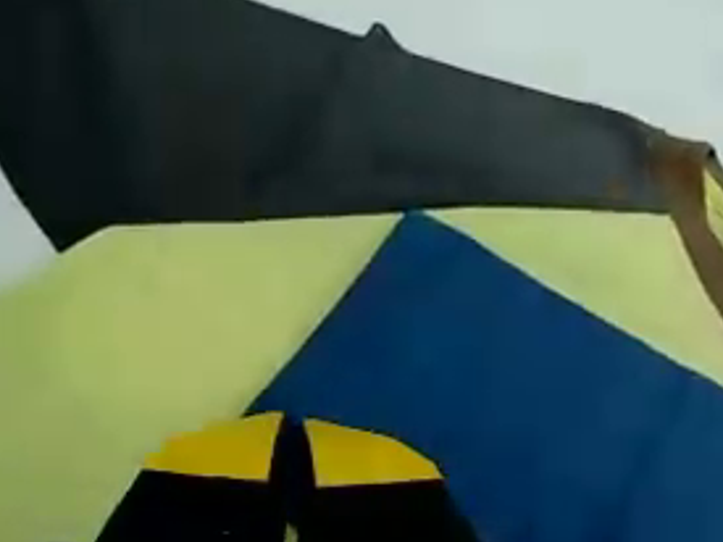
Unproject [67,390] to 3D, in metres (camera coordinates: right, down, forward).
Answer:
(-0.073, 0.034, 0.126)

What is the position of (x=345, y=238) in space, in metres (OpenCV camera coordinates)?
(-0.004, -0.009, 0.156)

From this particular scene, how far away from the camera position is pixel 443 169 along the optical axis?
17.1cm

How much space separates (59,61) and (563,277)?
0.683 ft

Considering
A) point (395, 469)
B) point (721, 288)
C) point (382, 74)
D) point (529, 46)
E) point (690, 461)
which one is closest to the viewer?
point (395, 469)

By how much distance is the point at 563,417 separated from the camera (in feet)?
0.43

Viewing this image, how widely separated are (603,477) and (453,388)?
0.150ft

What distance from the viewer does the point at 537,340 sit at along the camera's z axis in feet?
0.46

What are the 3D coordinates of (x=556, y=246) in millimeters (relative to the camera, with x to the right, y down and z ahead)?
(57, -5, 156)

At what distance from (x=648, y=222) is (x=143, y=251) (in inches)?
6.04

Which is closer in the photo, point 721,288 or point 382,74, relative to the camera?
point 721,288

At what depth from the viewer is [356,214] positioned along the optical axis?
16.1 cm

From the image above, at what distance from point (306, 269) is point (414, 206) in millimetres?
38

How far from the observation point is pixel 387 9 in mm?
228

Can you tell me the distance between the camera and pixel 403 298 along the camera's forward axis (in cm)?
14.6

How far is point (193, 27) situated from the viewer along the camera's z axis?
208 mm

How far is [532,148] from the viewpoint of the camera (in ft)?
0.58

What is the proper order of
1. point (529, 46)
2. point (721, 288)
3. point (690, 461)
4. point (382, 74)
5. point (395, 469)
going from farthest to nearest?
1. point (529, 46)
2. point (382, 74)
3. point (721, 288)
4. point (690, 461)
5. point (395, 469)

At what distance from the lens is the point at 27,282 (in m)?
0.14

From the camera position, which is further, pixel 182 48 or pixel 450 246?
pixel 182 48

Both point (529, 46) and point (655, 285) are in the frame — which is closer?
point (655, 285)

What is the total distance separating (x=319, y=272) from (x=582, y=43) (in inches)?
6.58

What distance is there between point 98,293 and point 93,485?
0.05m
